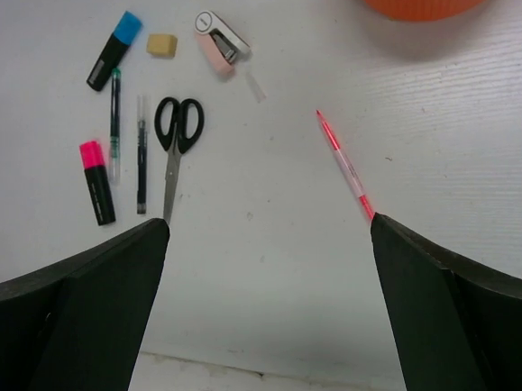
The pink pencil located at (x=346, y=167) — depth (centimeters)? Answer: 33.7 cm
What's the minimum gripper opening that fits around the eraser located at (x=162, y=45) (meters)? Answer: 0.025 m
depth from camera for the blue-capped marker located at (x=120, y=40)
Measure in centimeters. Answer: 42.7 cm
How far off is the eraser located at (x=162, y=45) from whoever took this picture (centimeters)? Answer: 40.6 cm
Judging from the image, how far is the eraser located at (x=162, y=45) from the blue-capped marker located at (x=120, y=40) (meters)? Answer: 0.064 m
